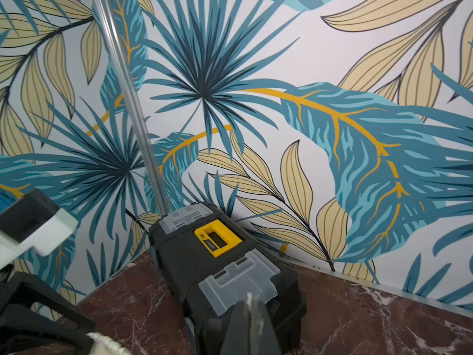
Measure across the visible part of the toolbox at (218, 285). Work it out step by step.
True size ~ 19.7 cm
Opposite edges: (179, 303), (280, 259)
Size in the image = sqrt((280 - 179)**2 + (303 - 259)**2) = 110 px
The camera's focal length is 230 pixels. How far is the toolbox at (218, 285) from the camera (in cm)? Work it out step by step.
Depth = focal length * true size / size in the image = 230 * 19.7 / 110 = 41.2 cm
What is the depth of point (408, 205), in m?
0.498
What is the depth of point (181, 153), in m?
0.790
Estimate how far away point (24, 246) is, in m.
0.185
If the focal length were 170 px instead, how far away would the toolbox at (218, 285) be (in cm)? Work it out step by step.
Depth = focal length * true size / size in the image = 170 * 19.7 / 110 = 30.4 cm
